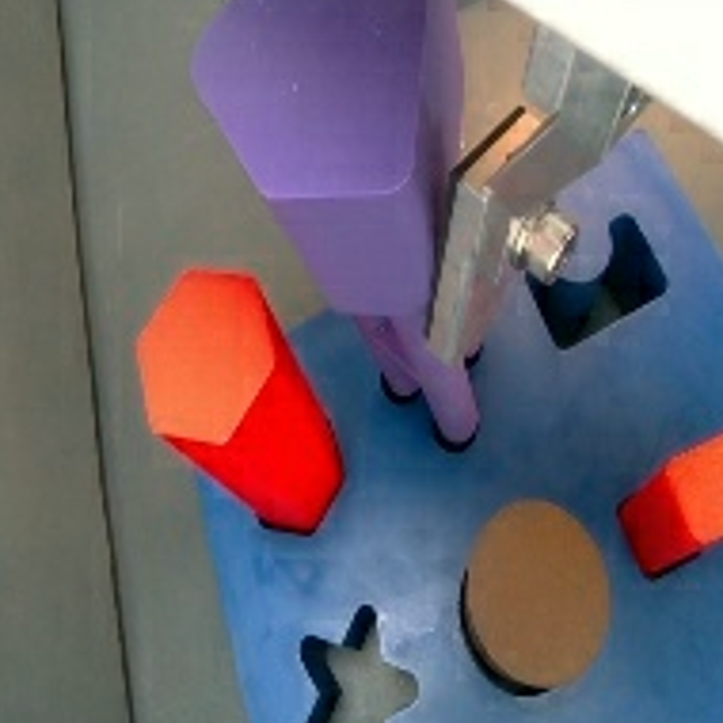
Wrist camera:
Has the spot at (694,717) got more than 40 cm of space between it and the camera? no
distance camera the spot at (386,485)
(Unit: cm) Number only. 24.5
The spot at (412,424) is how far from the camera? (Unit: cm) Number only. 25.1
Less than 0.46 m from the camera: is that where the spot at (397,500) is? yes
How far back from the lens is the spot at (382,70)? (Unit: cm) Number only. 12.1
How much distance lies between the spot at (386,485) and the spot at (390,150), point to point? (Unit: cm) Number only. 14.7
